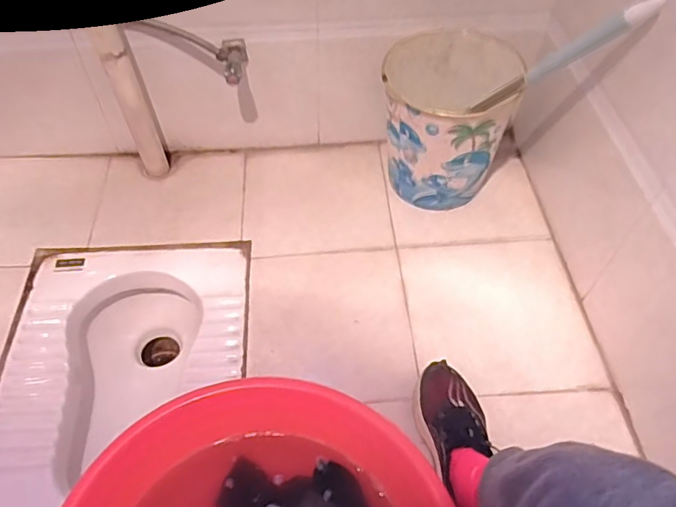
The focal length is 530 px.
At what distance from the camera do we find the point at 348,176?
1169mm

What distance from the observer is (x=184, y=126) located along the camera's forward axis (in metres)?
1.19

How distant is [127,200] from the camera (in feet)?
3.74

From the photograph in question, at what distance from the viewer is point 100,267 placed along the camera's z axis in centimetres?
103.1

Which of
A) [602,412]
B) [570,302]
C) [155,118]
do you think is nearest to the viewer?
[602,412]

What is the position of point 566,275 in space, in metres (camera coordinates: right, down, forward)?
(0.437, 0.043, 1.025)

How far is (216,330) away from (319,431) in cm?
32.7

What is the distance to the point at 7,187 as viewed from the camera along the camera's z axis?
1159mm

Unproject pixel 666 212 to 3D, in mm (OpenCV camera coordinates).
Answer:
(441, -55, 723)

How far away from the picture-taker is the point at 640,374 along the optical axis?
2.634 feet

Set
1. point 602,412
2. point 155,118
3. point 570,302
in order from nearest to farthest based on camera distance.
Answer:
1. point 602,412
2. point 570,302
3. point 155,118

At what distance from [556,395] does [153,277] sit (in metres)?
0.76

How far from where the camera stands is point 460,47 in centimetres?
104.1

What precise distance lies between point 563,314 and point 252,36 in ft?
2.55

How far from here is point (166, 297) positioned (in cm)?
114.4

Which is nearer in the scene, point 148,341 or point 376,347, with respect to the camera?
point 376,347

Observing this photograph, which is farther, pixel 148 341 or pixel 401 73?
pixel 148 341

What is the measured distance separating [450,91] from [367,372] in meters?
0.60

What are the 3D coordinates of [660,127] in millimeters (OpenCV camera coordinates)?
(438, -171, 733)

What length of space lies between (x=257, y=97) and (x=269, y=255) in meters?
0.35

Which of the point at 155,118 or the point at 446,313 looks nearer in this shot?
the point at 446,313

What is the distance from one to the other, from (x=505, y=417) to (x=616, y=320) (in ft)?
0.77

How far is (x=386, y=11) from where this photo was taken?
1011 mm
